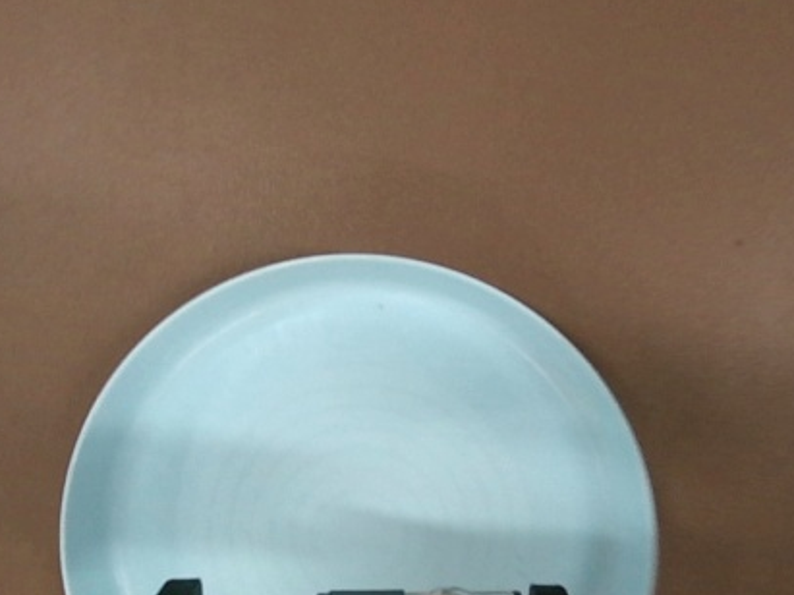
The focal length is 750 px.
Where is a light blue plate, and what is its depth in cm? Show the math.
Position in the image: (342, 420)
Edge pixels: (75, 452), (643, 462)
Size in pixels = √((643 - 75)² + (462 - 452)²) = 568 px
Physical size ≈ 17.6 cm
Distance from the camera = focal length · physical size / size in pixels = 750 · 17.6 / 568 = 23.2 cm
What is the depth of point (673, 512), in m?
0.252
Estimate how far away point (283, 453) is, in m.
0.245
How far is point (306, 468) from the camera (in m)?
0.246
